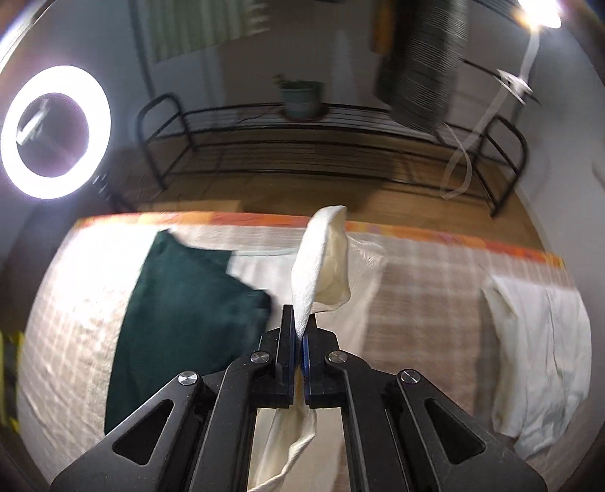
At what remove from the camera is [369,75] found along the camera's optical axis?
0.824 m

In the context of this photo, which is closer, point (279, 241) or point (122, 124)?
point (279, 241)

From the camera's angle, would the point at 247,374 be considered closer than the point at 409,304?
Yes

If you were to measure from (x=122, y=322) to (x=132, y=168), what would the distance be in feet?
4.041

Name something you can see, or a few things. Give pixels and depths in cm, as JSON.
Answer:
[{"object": "pale checked cloth", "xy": [427, 287], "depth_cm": 22.5}, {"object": "orange strip", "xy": [416, 233], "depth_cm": 26.9}, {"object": "dark green garment", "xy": [181, 302], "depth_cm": 23.1}]

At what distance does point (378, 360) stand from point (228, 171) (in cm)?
90.7

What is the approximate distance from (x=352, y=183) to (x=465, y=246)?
62.0 cm

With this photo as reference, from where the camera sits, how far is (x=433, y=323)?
201 millimetres

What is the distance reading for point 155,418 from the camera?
0.166 feet

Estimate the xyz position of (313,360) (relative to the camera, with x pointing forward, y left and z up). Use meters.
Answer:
(0.086, -0.007, -0.043)

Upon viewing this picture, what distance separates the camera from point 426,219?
0.718m

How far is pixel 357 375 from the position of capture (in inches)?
2.82

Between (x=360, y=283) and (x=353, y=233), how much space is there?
2.67 inches

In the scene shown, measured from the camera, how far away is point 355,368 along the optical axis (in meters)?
0.076

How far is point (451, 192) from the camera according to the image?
78.9 centimetres

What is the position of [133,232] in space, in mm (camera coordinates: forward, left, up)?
(304, 260, 32)

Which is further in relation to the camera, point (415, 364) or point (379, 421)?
point (415, 364)

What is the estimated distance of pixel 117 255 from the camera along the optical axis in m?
0.280
